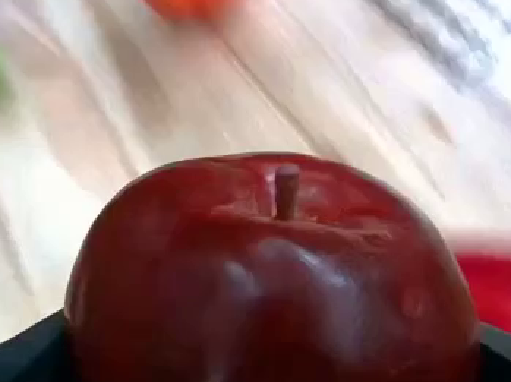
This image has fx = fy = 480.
Operator: up or down, end-effector frame, gripper line to the dark red apple near (274, 328), how far
A. up by 2cm
B. down by 2cm
Robot: A
Operator: I'd like the distance from the camera to the dark red apple near (274, 328).
A. 7cm
B. 14cm
Robot: A
